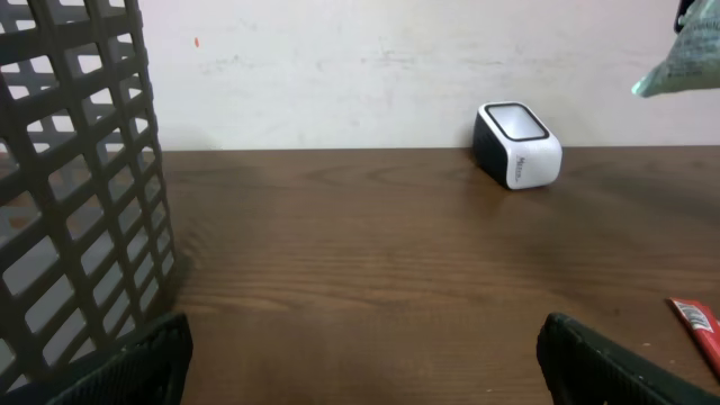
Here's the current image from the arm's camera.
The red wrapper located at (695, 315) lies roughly 14.6 inches from the fingertips.
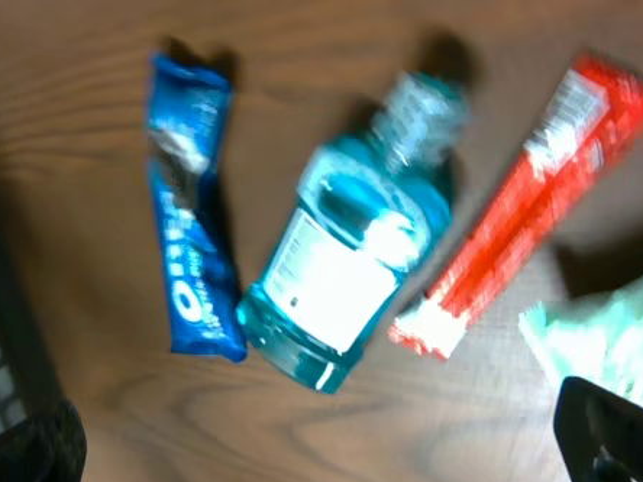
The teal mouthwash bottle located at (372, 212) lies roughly 5.2 inches from the fingertips.
